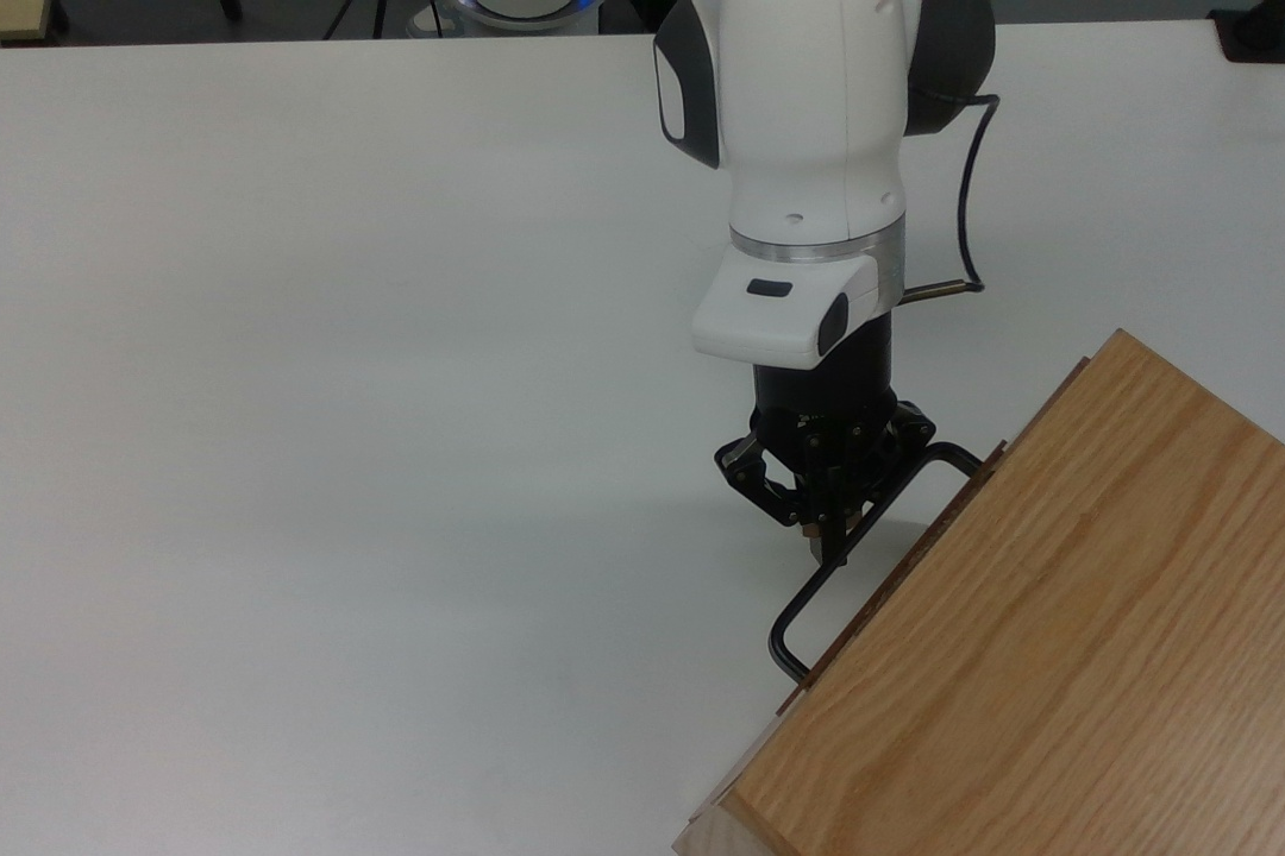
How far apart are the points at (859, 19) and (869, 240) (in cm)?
10.2
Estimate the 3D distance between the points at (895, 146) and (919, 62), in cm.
8.0
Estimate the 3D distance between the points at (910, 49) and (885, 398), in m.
0.18
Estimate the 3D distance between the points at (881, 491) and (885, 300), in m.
0.14
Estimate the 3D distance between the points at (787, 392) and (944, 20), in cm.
20.6
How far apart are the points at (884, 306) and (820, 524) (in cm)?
15.6
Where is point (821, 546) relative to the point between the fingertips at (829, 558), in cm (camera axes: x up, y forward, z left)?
0.9, -1.6, 0.8
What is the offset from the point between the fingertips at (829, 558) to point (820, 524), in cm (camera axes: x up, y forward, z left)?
2.4, -3.2, 1.2
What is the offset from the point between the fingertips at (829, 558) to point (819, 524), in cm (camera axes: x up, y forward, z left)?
2.4, -3.2, 1.3
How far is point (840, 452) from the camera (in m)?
0.61
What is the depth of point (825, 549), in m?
0.64
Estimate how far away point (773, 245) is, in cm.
51.0
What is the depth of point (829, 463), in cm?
60.9
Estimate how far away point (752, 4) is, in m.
0.46
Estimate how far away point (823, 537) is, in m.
0.64
